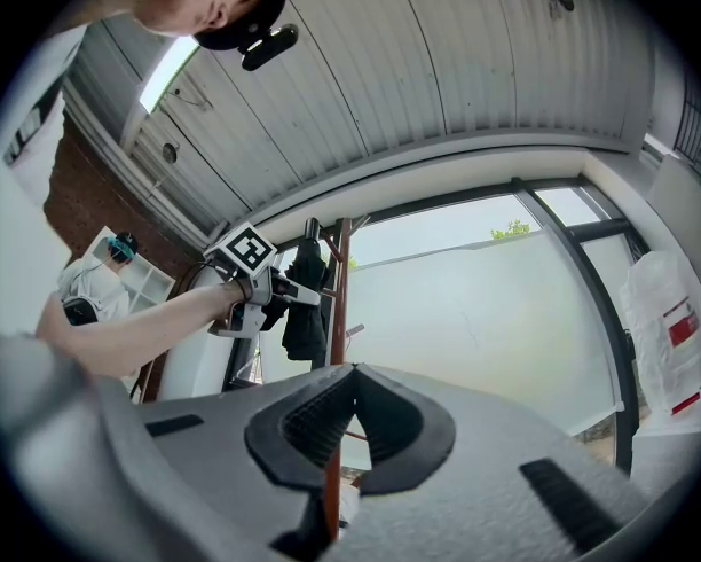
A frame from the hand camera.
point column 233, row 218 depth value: 80 in
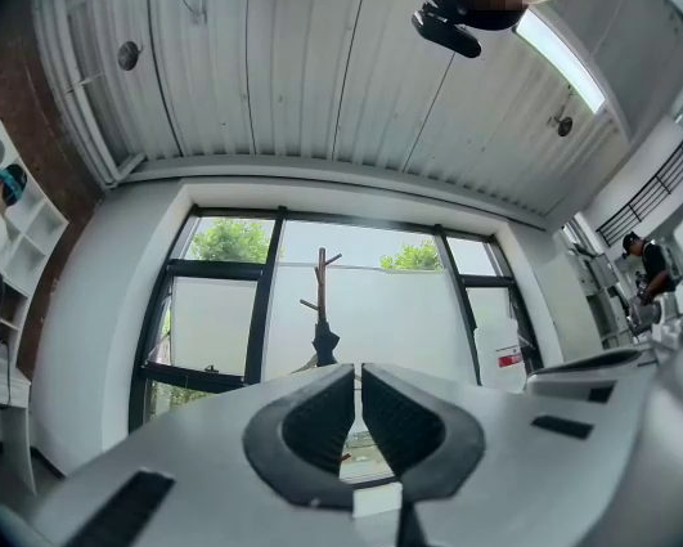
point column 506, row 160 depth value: 57 in
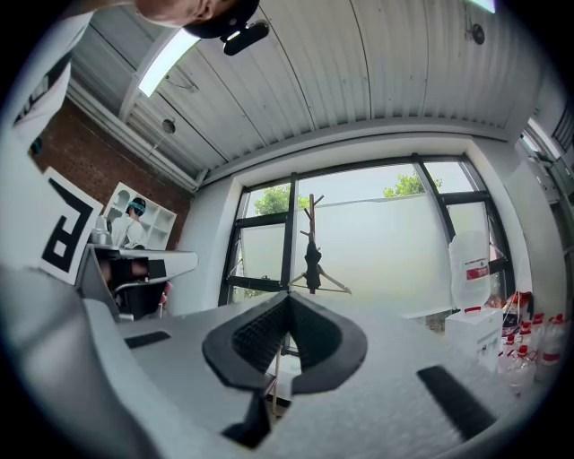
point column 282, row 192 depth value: 79 in
